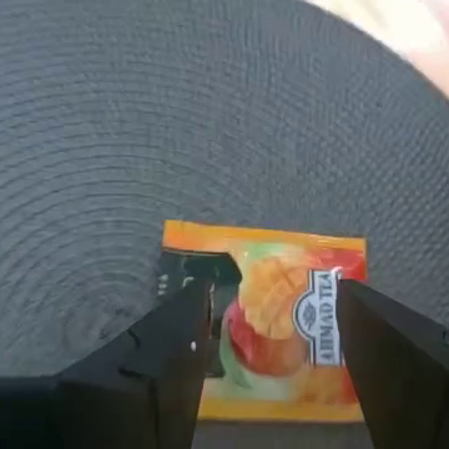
Is the robot's tool lined up with the orange mango tea sachet located at (268, 313), allowing 1 centimetre of error? Yes or no?
Answer: No
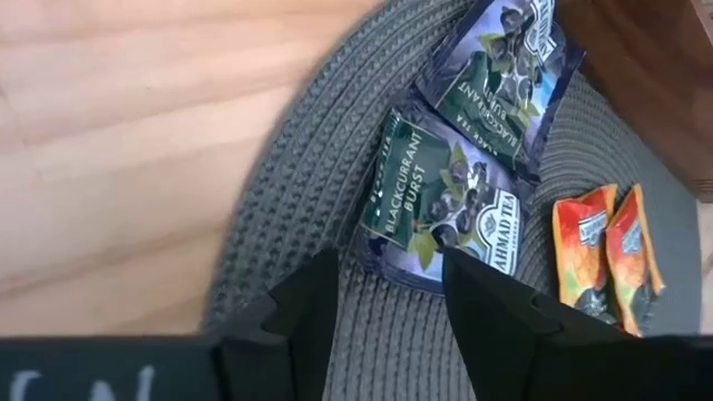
Is the robot's tool lined up with the blackcurrant sachet located at (439, 201), allowing 1 centimetre of error? Yes or no?
Answer: No
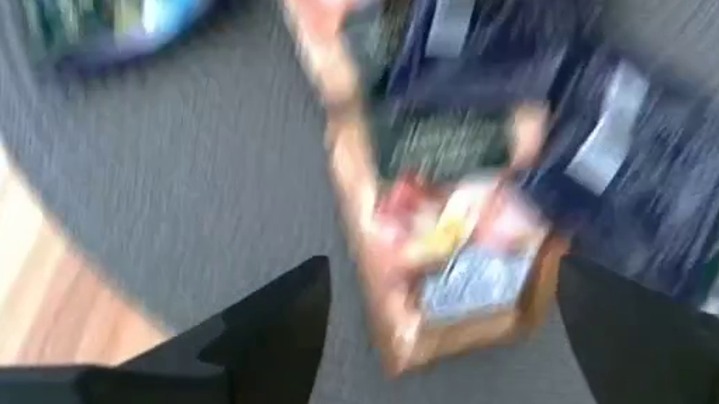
Is the robot's tool lined up with the pale sachet located at (460, 273), allowing 2 centimetres of error? Yes or no?
Answer: Yes
